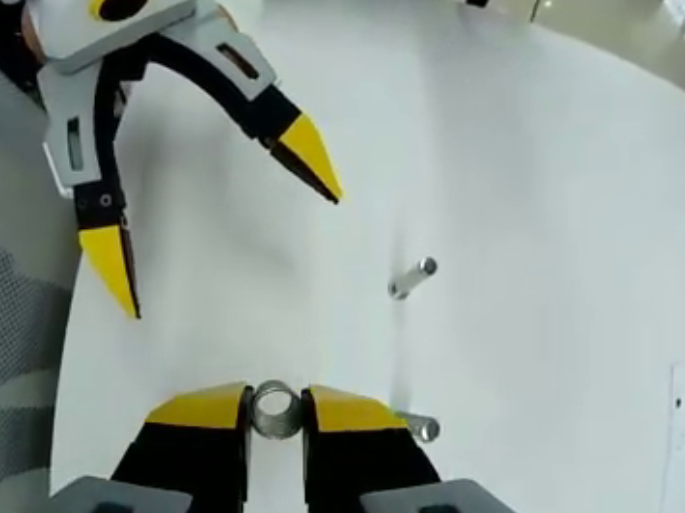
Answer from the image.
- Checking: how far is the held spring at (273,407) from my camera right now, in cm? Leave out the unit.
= 12.1
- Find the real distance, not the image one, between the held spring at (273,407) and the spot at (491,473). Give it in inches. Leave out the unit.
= 9.2
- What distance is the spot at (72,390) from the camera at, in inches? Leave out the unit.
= 9.0
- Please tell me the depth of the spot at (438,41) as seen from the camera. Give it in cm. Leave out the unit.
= 39.5
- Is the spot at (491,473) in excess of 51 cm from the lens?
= no
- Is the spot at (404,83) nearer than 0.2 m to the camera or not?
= no
